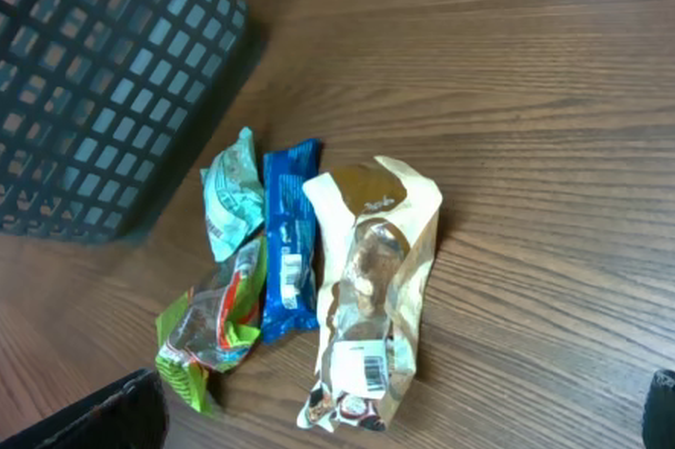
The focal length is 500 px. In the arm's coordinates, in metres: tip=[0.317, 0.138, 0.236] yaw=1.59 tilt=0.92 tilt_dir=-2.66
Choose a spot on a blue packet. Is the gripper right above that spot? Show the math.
Blue packet: at (290, 165)
Spot straight below the gripper: (610, 402)
Offset right in the image ~ -0.253 m
Offset up in the image ~ 0.209 m
Image right, in the arm's axes = (cos(yaw), sin(yaw)) = (cos(1.59), sin(1.59)) = (-0.019, 1.000)
Image up, in the arm's axes = (-sin(yaw), cos(yaw)) = (-1.000, -0.019)
Move = offset right * image right + offset up * image up = -0.253 * (-0.019, 1.000) + 0.209 * (-1.000, -0.019) = (-0.204, -0.257) m
New position = tip + move = (0.317, 0.138) + (-0.204, -0.257) = (0.113, -0.119) m
Distance to move = sqrt((-0.204)**2 + (-0.257)**2) = 0.328 m
Lined up (within 0.02 m)? 0.328 >= 0.02, so no
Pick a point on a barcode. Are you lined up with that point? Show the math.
Barcode: at (374, 370)
Spot straight below the gripper: (610, 402)
Offset right in the image ~ -0.140 m
Offset up in the image ~ 0.020 m
Image right, in the arm's axes = (cos(yaw), sin(yaw)) = (cos(1.59), sin(1.59)) = (-0.019, 1.000)
Image up, in the arm's axes = (-sin(yaw), cos(yaw)) = (-1.000, -0.019)
Move = offset right * image right + offset up * image up = -0.140 * (-0.019, 1.000) + 0.020 * (-1.000, -0.019) = (-0.017, -0.140) m
New position = tip + move = (0.317, 0.138) + (-0.017, -0.140) = (0.300, -0.002) m
Distance to move = sqrt((-0.017)**2 + (-0.140)**2) = 0.141 m
Lined up (within 0.02 m)? 0.141 >= 0.02, so no
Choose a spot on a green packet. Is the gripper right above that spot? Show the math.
Green packet: at (209, 324)
Spot straight below the gripper: (610, 402)
Offset right in the image ~ -0.310 m
Offset up in the image ~ 0.060 m
Image right, in the arm's axes = (cos(yaw), sin(yaw)) = (cos(1.59), sin(1.59)) = (-0.019, 1.000)
Image up, in the arm's axes = (-sin(yaw), cos(yaw)) = (-1.000, -0.019)
Move = offset right * image right + offset up * image up = -0.310 * (-0.019, 1.000) + 0.060 * (-1.000, -0.019) = (-0.054, -0.311) m
New position = tip + move = (0.317, 0.138) + (-0.054, -0.311) = (0.263, -0.173) m
Distance to move = sqrt((-0.054)**2 + (-0.311)**2) = 0.316 m
Lined up (within 0.02 m)? 0.316 >= 0.02, so no
